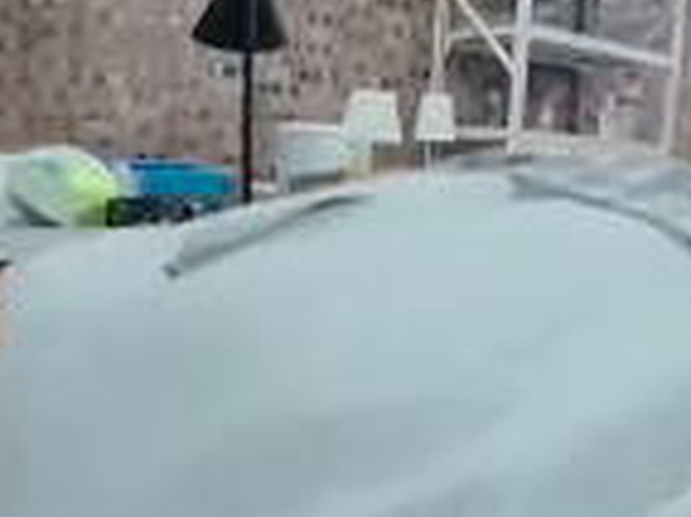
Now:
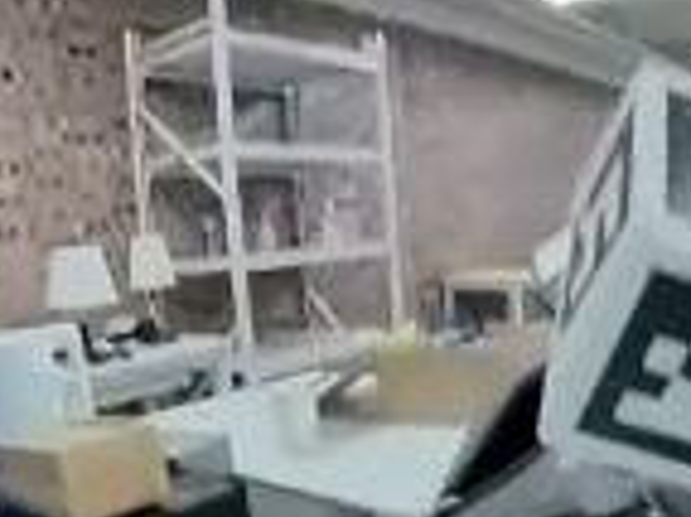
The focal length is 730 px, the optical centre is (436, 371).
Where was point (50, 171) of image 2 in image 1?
[359, 28]
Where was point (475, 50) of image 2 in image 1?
out of view
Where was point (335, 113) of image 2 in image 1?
[631, 15]
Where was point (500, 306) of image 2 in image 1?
out of view
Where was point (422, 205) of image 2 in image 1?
out of view
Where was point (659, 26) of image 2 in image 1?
out of view
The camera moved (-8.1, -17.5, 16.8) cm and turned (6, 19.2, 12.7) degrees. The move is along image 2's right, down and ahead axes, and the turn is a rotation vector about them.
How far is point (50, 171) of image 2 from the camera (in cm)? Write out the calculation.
In image 1: (359, 28)
Lens distortion: too large to triangulate
Depth by eye ≈ 264.4 cm
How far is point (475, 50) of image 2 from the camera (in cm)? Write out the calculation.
In image 1: out of view, so can't triangulate
Depth by eye ≈ 481.6 cm
